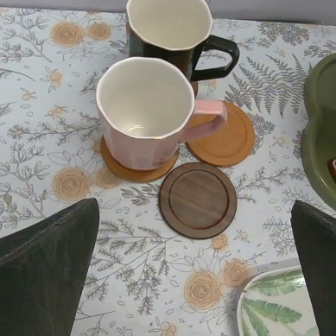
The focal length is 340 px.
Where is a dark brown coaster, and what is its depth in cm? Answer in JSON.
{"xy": [198, 200], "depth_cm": 38.6}
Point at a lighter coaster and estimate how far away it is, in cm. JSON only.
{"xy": [223, 139], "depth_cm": 41.7}
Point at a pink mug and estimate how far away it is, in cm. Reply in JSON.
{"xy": [146, 112], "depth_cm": 36.9}
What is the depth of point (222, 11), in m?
0.485
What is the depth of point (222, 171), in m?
0.409
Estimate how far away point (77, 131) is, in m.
0.392
